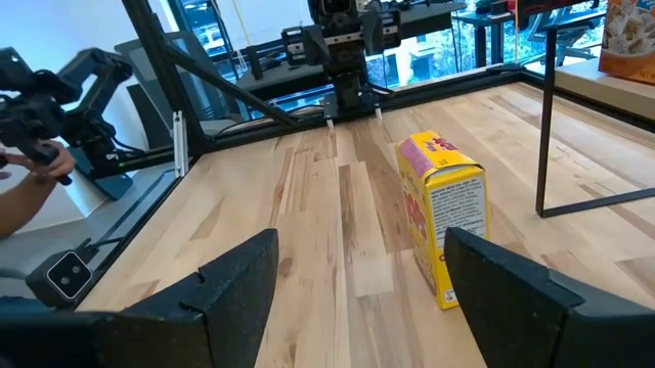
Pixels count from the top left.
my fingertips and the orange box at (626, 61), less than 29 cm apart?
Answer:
yes
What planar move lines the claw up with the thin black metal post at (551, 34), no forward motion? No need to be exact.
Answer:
The move is 16 cm right and 8 cm up.
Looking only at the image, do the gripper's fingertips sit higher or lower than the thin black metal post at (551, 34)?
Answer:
In the image, the gripper's fingertips appear lower than the thin black metal post at (551, 34).
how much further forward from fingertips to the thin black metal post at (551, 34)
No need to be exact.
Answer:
About 18 cm.
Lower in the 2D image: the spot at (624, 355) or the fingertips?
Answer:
The spot at (624, 355) is lower in the 2D image.
